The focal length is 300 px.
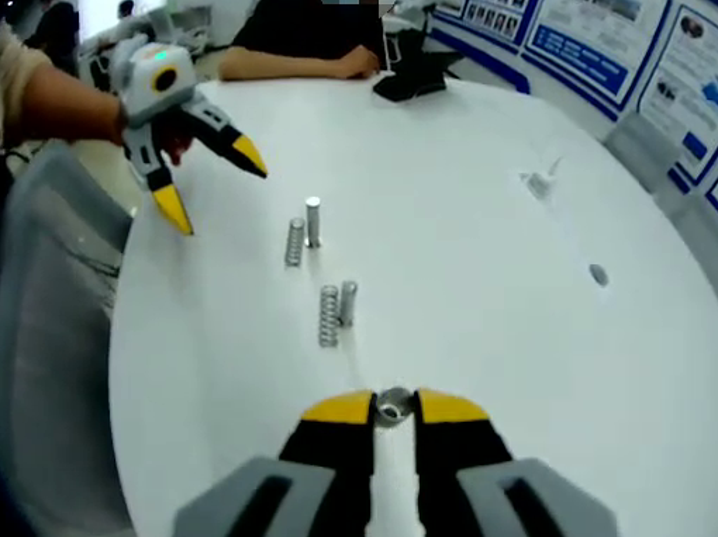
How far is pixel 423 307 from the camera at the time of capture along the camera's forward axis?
268 mm

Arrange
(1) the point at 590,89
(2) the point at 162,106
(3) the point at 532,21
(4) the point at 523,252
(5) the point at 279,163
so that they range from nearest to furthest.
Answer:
(2) the point at 162,106
(4) the point at 523,252
(5) the point at 279,163
(1) the point at 590,89
(3) the point at 532,21

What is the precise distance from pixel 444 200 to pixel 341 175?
0.449 ft

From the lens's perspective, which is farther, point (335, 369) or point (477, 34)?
point (477, 34)

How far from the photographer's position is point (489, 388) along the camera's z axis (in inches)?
8.84

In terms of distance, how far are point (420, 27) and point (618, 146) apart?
1743 mm

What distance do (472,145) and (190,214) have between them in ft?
1.496

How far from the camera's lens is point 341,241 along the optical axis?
30.4 cm

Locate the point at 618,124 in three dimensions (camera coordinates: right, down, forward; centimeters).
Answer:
(155.0, -86.9, 110.7)

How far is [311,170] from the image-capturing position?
14.50 inches

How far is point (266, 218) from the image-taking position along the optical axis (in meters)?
0.312

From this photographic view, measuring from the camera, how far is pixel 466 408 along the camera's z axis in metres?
0.081

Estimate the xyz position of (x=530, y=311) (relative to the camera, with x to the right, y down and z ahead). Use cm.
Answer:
(18.0, 4.8, 27.4)

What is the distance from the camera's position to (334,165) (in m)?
0.380

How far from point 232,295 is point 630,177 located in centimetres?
100.5

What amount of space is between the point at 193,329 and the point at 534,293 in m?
0.348

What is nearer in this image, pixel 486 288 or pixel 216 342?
pixel 216 342

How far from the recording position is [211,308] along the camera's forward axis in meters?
0.244

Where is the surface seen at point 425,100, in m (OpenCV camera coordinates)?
(0.139, -0.372, 0.566)

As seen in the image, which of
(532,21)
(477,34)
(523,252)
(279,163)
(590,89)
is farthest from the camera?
(477,34)

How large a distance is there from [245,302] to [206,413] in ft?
0.346

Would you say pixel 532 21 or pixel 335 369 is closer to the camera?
pixel 335 369

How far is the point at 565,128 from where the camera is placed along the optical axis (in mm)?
658
